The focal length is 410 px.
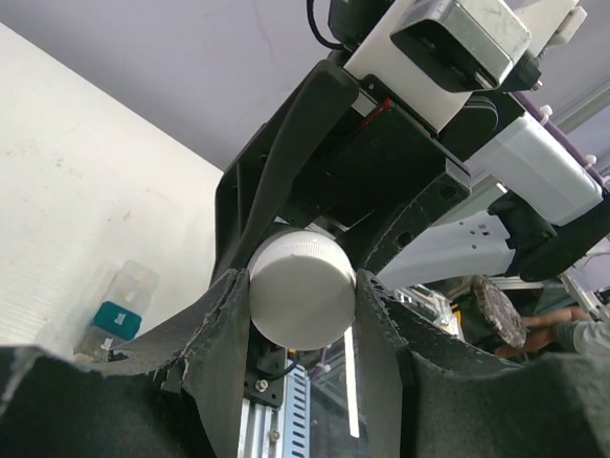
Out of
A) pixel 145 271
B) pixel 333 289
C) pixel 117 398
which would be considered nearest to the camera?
pixel 117 398

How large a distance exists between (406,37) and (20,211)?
40.1 cm

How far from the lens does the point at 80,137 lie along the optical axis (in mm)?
509

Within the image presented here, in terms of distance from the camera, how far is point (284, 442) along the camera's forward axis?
0.449 metres

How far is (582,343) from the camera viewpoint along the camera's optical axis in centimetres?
226.7

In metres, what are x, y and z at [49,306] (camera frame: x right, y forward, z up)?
(-0.230, 0.365, -0.070)

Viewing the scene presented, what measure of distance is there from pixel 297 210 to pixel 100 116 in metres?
0.437

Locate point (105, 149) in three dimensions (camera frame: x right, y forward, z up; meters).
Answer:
(-0.258, 0.526, 0.103)

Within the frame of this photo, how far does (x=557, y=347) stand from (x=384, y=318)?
3.097 m

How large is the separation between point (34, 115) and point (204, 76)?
241 millimetres

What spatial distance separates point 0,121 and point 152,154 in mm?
181

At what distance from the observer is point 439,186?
201mm

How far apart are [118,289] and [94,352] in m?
0.074

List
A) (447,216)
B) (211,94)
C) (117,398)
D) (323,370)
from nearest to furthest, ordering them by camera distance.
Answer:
(117,398) → (323,370) → (211,94) → (447,216)

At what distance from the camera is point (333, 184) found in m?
0.229

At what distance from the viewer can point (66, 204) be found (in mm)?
440

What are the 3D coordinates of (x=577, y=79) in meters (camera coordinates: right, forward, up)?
(0.416, 0.621, 0.228)

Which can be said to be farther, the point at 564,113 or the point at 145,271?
the point at 564,113

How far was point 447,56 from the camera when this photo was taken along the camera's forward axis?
6.56 inches

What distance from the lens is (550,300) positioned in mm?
2791

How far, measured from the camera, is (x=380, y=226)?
0.698 ft

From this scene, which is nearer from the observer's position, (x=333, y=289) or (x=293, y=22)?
(x=333, y=289)

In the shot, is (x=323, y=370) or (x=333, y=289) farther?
(x=323, y=370)
